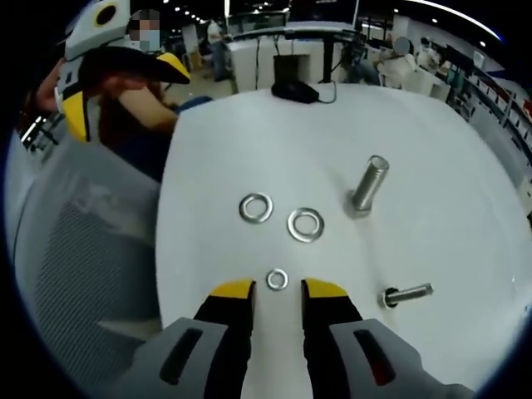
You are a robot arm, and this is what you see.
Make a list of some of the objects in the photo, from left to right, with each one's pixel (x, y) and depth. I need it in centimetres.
1. silver metal washer: [243, 213]; 18.1 cm
2. white desk: [243, 53]; 136.1 cm
3. silver metal washer: [277, 272]; 14.6 cm
4. black computer mouse: [299, 91]; 30.8 cm
5. silver metal washer: [307, 238]; 16.1 cm
6. silver metal bolt: [362, 199]; 15.2 cm

